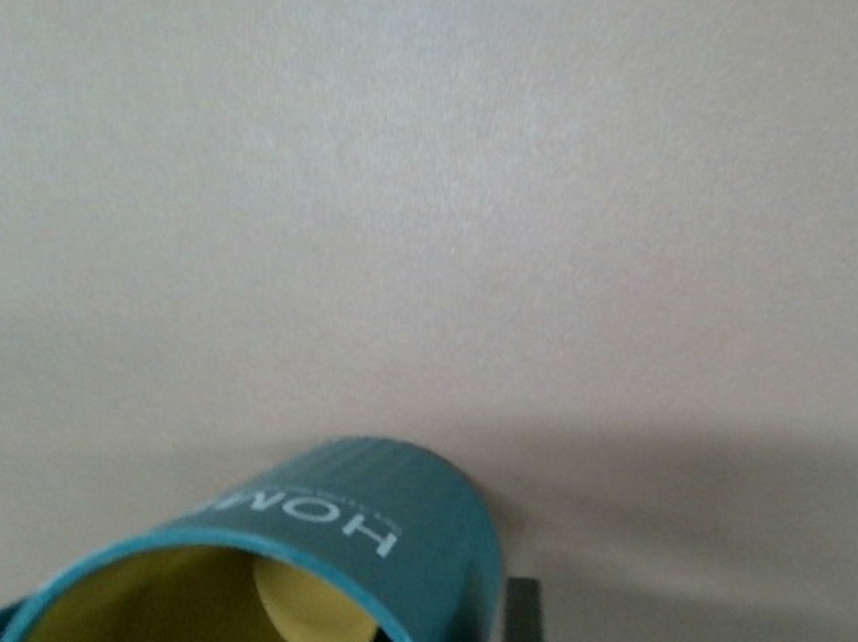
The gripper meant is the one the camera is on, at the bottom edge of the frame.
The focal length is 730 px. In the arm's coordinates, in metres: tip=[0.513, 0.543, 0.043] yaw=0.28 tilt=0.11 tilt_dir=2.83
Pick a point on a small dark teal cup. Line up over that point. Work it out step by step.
Small dark teal cup: pixel (357, 552)
Where the gripper would land: (471, 622)
Error right in the picture ≈ -0.015 m
Error up in the picture ≈ 0.026 m
Picture right, in the arm's axes = (cos(yaw), sin(yaw)) = (cos(0.28), sin(0.28)) = (0.961, 0.276)
Picture up, in the arm's axes = (-sin(yaw), cos(yaw)) = (-0.276, 0.961)
Move = error right · picture right + error up · picture up = -0.015 · (0.961, 0.276) + 0.026 · (-0.276, 0.961) = (-0.022, 0.021) m
New position = tip + move = (0.513, 0.543) + (-0.022, 0.021) = (0.491, 0.564) m
Length of the move = √((-0.022)² + 0.021²) = 0.030 m
Lined up to begin with (within 0.02 m)? 0.030 ≥ 0.02, so no
